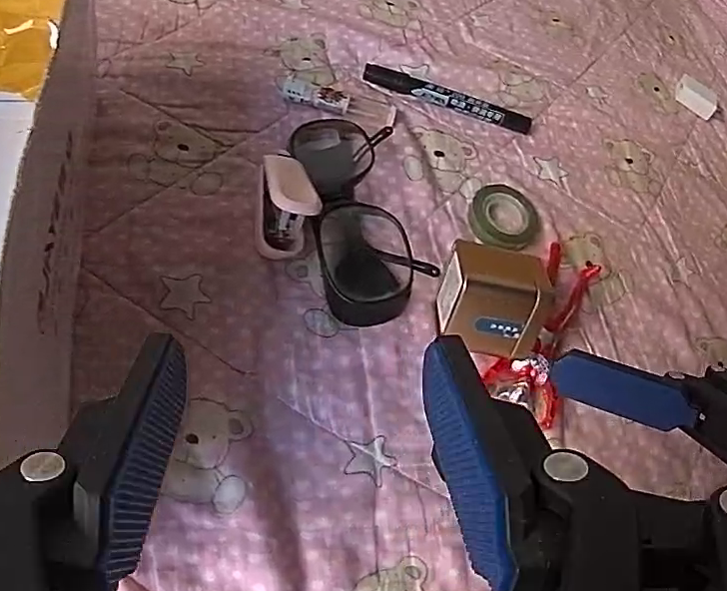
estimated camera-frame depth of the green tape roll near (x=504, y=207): 15.8 inches
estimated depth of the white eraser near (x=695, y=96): 20.5 inches
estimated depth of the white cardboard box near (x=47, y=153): 8.8 inches
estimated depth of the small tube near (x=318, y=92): 15.9 inches
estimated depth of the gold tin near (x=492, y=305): 12.1 inches
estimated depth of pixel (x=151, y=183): 13.7 inches
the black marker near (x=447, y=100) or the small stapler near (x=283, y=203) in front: the small stapler
